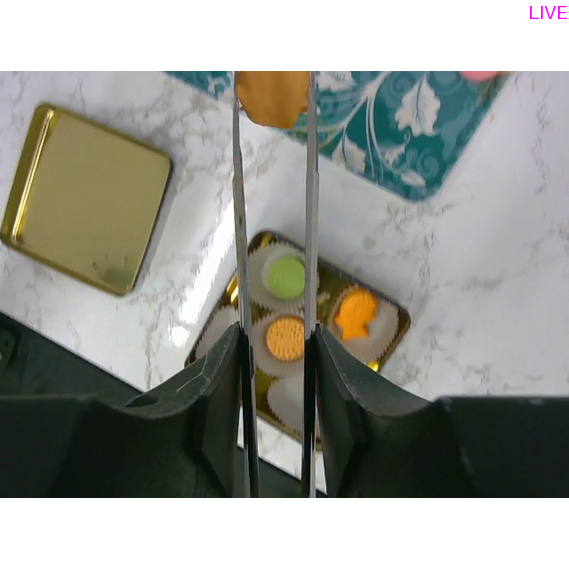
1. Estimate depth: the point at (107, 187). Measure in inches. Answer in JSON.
{"value_in": 15.6}
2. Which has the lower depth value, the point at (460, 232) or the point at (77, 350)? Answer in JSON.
{"value": "point at (460, 232)"}
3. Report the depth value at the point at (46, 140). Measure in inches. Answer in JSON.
{"value_in": 15.7}
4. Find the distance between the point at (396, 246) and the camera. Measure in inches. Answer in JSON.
{"value_in": 14.4}
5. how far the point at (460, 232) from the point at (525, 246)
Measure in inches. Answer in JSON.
{"value_in": 2.6}
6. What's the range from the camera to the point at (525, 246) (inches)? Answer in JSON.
{"value_in": 13.7}
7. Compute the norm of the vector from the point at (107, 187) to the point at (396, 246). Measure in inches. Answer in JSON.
{"value_in": 13.0}
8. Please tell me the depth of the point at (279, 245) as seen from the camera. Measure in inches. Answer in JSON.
{"value_in": 13.7}
